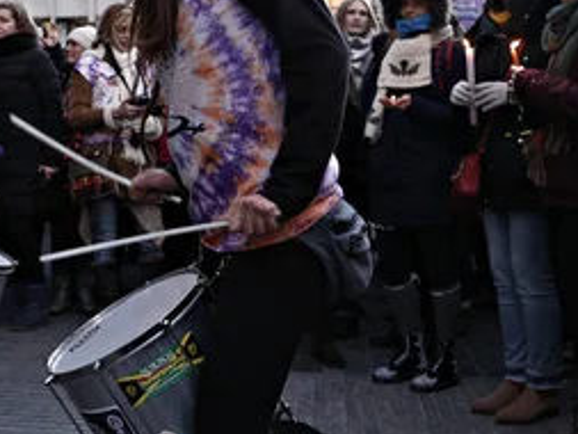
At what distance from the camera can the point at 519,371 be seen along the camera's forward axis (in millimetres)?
5376

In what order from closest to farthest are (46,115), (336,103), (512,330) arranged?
(336,103), (512,330), (46,115)

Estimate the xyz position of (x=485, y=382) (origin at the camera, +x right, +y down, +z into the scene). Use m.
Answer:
(1.17, 0.98, 6.01)

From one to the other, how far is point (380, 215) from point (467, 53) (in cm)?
108

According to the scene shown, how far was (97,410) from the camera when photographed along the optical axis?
2.46 meters

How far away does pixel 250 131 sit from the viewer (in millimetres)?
2329

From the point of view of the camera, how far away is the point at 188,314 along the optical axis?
2.46 meters

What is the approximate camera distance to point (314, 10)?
227 cm

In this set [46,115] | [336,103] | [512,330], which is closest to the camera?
[336,103]

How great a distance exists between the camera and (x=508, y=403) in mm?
5352

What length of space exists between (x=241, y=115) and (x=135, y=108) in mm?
1015

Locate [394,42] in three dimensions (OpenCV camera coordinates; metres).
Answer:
(0.65, -1.08, 5.95)

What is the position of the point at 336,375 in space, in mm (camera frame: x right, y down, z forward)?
(289, 970, 6134)

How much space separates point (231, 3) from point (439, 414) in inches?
138

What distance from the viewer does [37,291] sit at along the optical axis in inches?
297

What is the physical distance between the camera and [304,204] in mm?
2221

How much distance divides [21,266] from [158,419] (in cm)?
529

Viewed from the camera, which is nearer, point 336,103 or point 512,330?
point 336,103

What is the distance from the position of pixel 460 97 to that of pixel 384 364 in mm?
2023

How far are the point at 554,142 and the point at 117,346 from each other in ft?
9.39

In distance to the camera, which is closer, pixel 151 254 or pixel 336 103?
pixel 336 103

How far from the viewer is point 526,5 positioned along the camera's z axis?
18.6 ft
